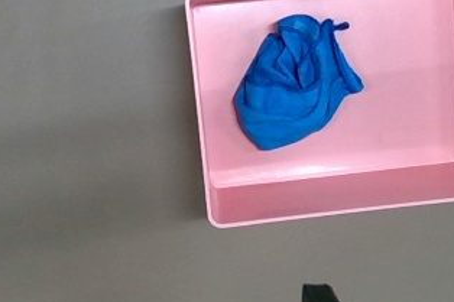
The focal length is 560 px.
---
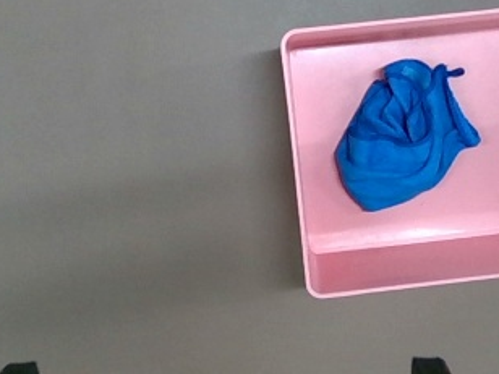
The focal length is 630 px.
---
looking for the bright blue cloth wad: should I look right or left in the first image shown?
right
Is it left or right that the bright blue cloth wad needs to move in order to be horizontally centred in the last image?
left
